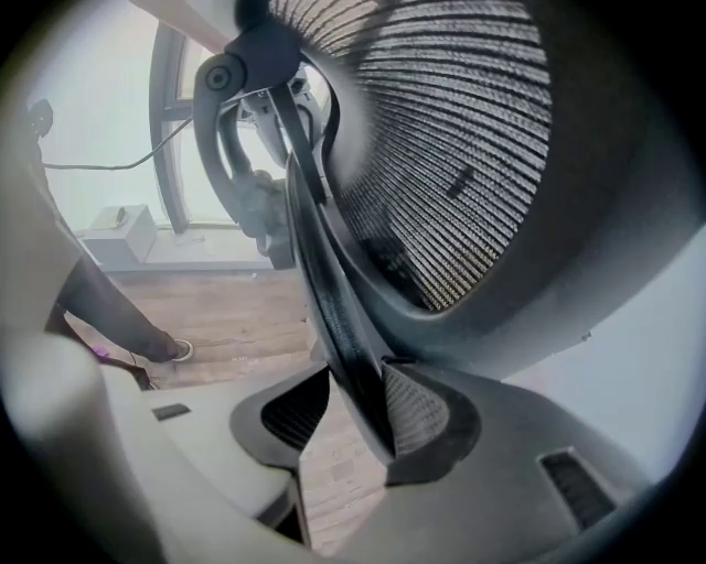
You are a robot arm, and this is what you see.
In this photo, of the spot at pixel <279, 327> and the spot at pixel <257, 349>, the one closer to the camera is the spot at pixel <257, 349>.
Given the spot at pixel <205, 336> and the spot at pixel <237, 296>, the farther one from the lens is the spot at pixel <237, 296>.
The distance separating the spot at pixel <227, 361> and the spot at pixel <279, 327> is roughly 37.1 cm.
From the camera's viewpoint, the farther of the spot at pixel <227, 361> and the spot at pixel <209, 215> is the spot at pixel <209, 215>.
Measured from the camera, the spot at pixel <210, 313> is 81.4 cm away.
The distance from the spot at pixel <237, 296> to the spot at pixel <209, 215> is 67.7 cm.
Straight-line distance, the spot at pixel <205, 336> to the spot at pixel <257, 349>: 32.0 cm.
